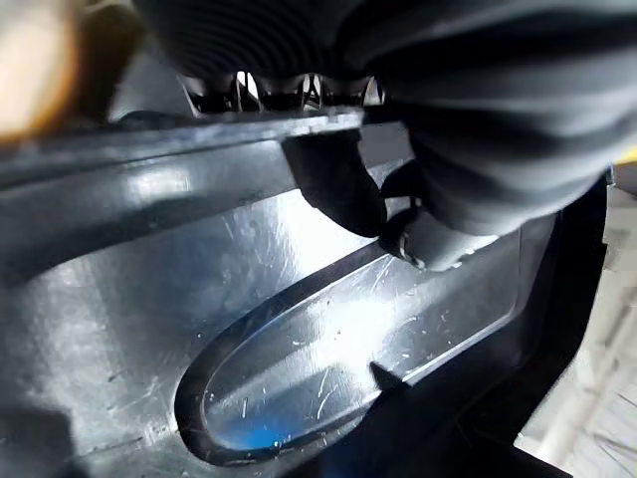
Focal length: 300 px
Measured from the camera, the closer of the surface at column 44, row 201 and the surface at column 183, row 458 is the surface at column 44, row 201.
A string stretched from the surface at column 598, row 146 to the surface at column 296, row 358 would measure 5.6 in.
The 3D distance between the surface at column 44, row 201 and the surface at column 186, row 351 comes to 2.9 in.
The surface at column 598, row 146 has a depth from the camera of 1.7 in.
